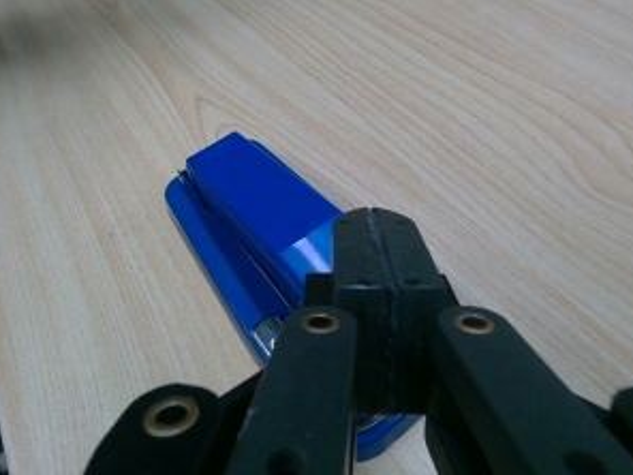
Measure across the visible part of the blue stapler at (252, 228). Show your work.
Physical size ≈ 4.9 cm
Edges: (211, 279), (297, 176)
Apparent size = √((297 - 211)² + (279 - 176)²) = 134 px
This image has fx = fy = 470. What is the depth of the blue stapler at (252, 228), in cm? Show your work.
Distance = focal length · physical size / apparent size = 470 · 4.9 / 134 = 17.2 cm
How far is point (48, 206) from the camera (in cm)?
21.3
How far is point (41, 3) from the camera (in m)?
0.342
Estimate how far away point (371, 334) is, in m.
0.080
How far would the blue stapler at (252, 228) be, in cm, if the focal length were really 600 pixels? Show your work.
Distance = focal length · physical size / apparent size = 600 · 4.9 / 134 = 21.9 cm
